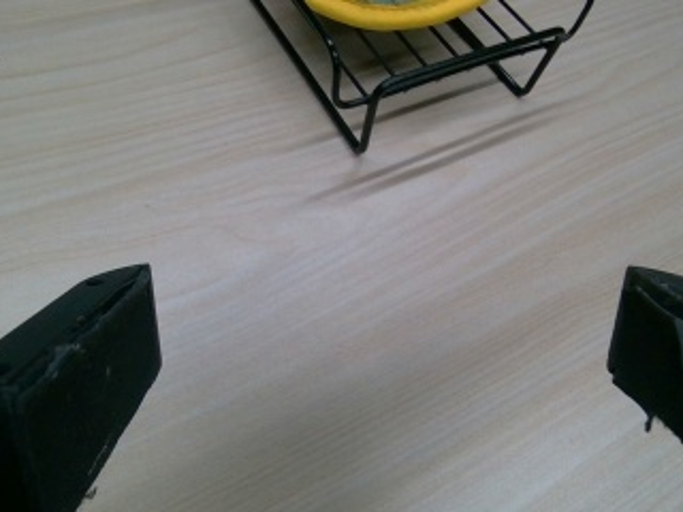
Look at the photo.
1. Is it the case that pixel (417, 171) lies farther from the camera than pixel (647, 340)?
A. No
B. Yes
B.
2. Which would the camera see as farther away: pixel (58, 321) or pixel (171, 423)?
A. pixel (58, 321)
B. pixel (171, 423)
B.
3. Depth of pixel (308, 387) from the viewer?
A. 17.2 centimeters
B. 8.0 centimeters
A.
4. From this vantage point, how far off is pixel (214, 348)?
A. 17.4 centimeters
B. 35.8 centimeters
A.
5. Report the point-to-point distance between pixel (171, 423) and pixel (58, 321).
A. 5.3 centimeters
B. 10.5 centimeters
B.
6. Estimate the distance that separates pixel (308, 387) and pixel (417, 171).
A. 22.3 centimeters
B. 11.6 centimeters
B.
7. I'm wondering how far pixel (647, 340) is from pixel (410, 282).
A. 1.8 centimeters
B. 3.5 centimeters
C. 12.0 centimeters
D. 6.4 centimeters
C.
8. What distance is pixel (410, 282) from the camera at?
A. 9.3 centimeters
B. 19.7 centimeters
B.
